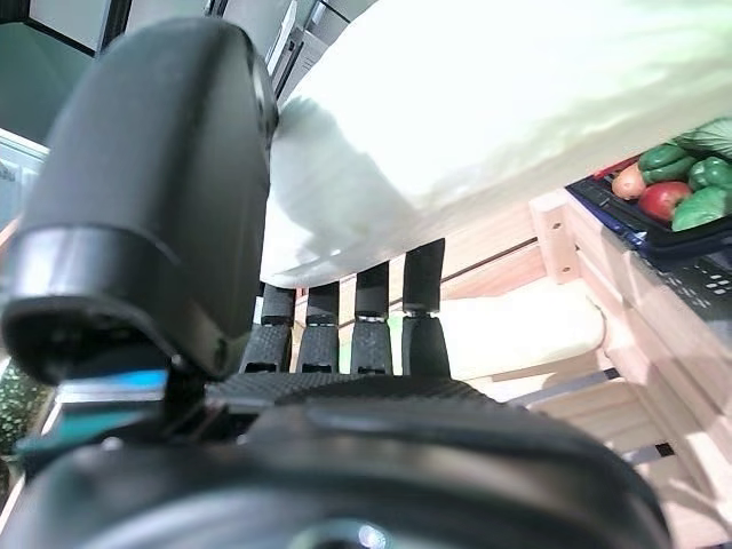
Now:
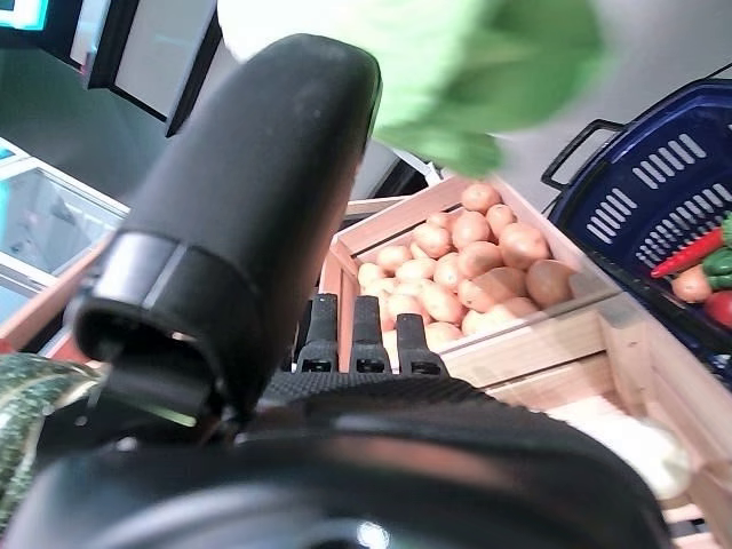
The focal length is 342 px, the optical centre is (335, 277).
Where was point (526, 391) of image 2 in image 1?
[472, 283]
